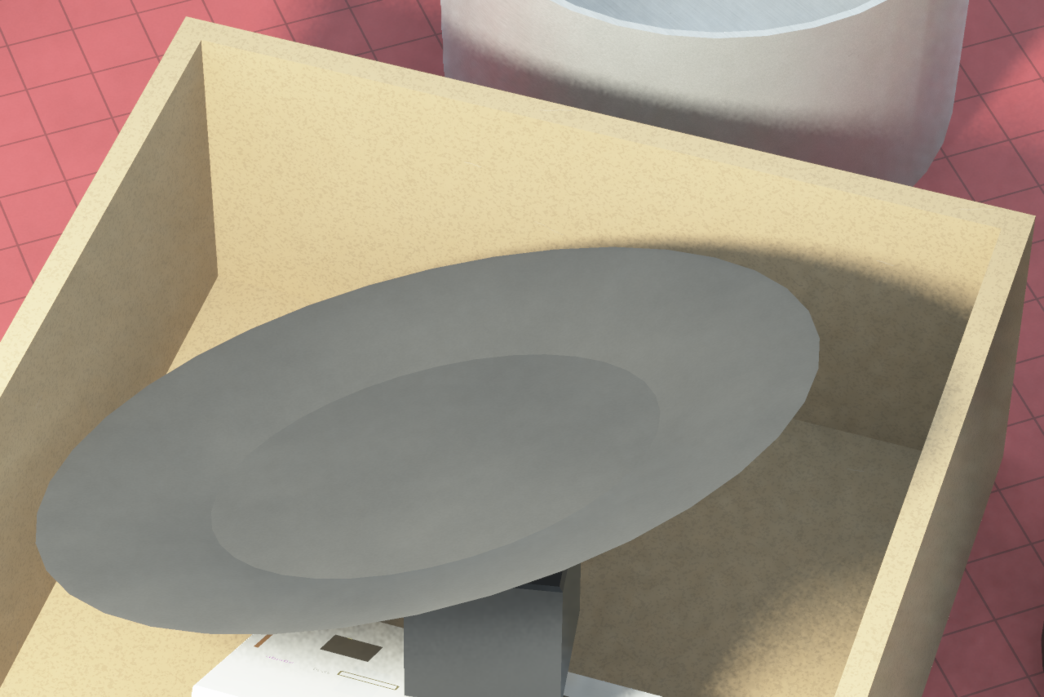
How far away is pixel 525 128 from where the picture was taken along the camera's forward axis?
1405mm

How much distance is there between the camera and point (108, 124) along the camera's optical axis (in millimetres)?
1569

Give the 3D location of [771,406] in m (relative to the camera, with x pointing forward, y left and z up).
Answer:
(1.245, -0.075, -0.017)

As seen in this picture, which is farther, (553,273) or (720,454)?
(553,273)

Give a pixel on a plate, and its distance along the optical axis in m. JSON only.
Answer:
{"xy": [427, 441], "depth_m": 1.309}

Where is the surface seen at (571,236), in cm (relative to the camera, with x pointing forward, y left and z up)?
(143.6, -1.7, 3.9)

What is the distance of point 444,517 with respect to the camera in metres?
1.26

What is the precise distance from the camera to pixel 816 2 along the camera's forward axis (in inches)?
63.40

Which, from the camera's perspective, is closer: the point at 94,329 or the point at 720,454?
the point at 720,454

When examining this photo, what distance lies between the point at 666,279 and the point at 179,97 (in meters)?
0.19

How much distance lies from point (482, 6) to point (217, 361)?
0.19 m

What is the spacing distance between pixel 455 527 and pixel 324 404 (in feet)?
0.39

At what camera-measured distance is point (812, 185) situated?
4.529 feet

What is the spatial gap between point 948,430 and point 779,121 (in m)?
0.20

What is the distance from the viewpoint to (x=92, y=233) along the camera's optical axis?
136.3 cm

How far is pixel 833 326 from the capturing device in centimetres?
142.6

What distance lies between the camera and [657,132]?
4.580ft

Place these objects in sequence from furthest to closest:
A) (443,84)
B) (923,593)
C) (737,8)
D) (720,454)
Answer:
(737,8)
(443,84)
(923,593)
(720,454)
